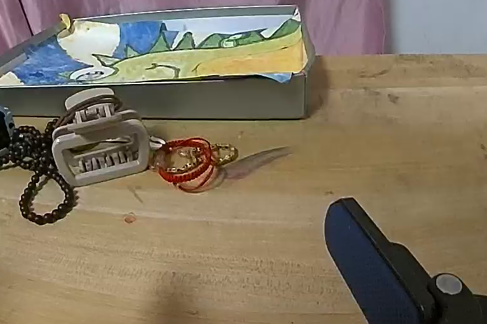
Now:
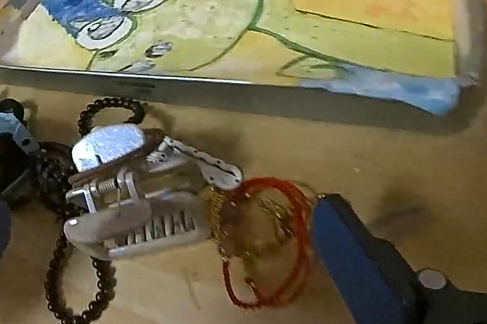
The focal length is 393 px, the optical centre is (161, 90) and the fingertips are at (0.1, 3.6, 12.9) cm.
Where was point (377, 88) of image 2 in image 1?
[248, 73]
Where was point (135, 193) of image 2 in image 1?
[109, 113]
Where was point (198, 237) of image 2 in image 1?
[139, 166]
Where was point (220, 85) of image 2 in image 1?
[153, 85]
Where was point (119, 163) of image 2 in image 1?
[100, 97]
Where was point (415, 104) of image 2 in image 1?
[268, 75]
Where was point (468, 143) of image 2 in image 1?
[311, 124]
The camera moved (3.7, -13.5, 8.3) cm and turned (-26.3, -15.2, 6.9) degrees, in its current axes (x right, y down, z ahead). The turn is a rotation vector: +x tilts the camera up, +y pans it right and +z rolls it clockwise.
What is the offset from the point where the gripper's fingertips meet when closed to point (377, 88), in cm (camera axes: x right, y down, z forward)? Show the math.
Same point in image 1: (248, 73)
Lens distortion: large, but it has little effect on this depth
With the camera's turn undone = (248, 73) rotated by (26.3, 15.2, -6.9) degrees = (377, -163)
Parallax in y = -163 - 88 = -251 px
Pixels from centre = -163 - 90 = -253 px
Depth = (focal length * move down - pixels from centre * move ahead) / parallax = (393 * (-13.5) - (-253) * 8.3) / (-251) = (-5305.5 - (-2099.9)) / (-251) = -3205.6 / (-251) = 12.8 cm
Right of the camera: about 7.9 cm
Down from the camera: about -0.1 cm
Offset = (right, down, depth) - fingertips = (7.9, -0.1, 12.8) - (0.1, 3.6, 12.9) = (7.8, -3.7, -0.1) cm
Is that point where the fingertips would close? no
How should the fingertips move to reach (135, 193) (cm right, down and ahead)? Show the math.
Same point in image 1: (109, 113)
Lens distortion: small
With the camera's turn undone = (109, 113) rotated by (26.3, 15.2, -6.9) degrees = (207, -77)
Parallax in y = -77 - 193 = -270 px
Pixels from centre = -77 - 90 = -167 px
Depth = (focal length * move down - pixels from centre * move ahead) / parallax = (393 * (-13.5) - (-167) * 8.3) / (-270) = (-5305.5 - (-1386.1)) / (-270) = -3919.4 / (-270) = 14.5 cm
Right of the camera = (x - centre x) * depth / focal length = (135 - 161) * 14.5 / 393 = -1.0 cm
Down from the camera = (y - centre y) * depth / focal length = (193 - 90) * 14.5 / 393 = 3.8 cm
Offset = (right, down, depth) - fingertips = (-1.0, 3.8, 14.5) - (0.1, 3.6, 12.9) = (-1.1, 0.2, 1.6) cm
Is that point where the fingertips would close? maybe
